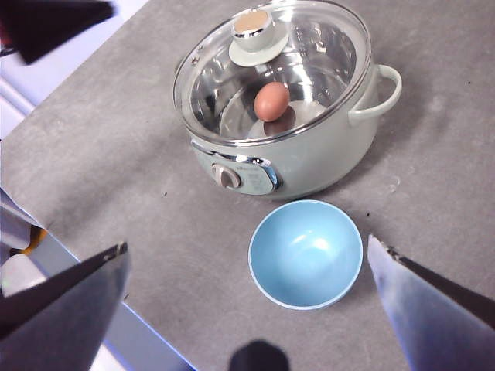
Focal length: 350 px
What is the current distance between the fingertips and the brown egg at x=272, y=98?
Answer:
34.6 centimetres
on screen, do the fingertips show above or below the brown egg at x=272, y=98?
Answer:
below
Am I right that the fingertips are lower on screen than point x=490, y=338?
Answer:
no
